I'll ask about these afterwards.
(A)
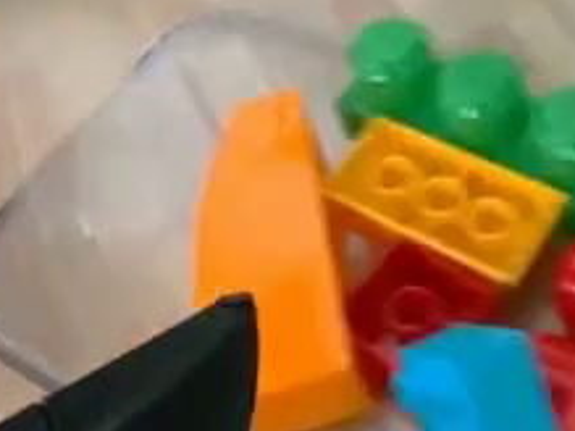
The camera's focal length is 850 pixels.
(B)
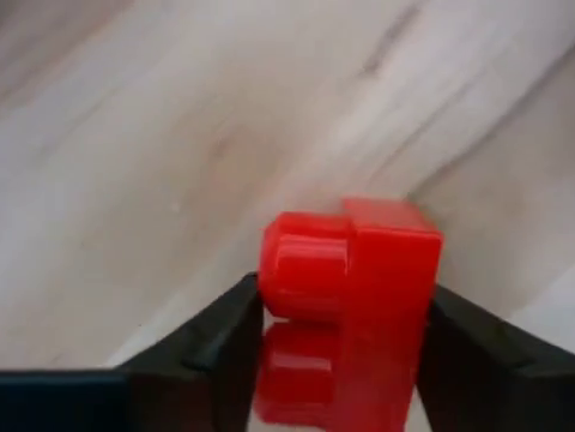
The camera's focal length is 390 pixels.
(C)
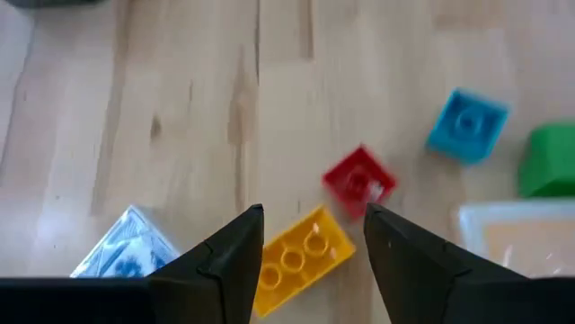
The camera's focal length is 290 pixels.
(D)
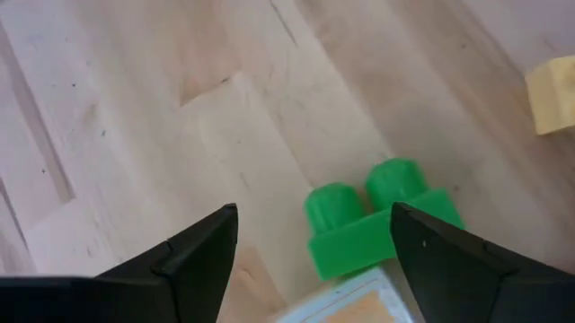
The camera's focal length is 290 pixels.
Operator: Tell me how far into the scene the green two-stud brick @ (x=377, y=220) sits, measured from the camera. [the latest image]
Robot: Around 123 mm.
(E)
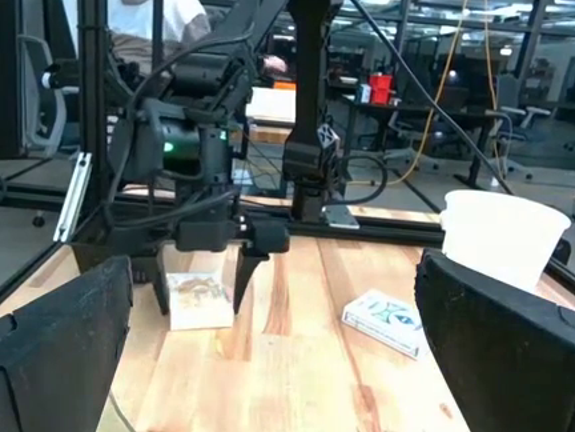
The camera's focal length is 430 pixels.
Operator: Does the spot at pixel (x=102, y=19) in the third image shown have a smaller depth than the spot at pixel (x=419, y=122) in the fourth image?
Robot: No.
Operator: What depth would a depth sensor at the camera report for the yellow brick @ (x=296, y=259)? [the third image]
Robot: Around 161 mm.
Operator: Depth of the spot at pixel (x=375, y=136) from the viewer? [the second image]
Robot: Around 105 mm.
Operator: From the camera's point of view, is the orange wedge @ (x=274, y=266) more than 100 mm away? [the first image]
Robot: Yes.
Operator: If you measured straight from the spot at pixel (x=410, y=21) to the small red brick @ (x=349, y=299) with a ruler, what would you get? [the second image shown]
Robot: Around 73 mm.
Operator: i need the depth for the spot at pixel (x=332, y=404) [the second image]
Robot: Around 89 mm.
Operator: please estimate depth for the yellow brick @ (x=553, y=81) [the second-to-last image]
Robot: Around 131 mm.
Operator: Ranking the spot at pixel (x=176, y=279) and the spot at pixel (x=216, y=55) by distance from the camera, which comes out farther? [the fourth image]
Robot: The spot at pixel (x=216, y=55).
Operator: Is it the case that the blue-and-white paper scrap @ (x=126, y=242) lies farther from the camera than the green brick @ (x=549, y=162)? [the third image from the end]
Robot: Yes.
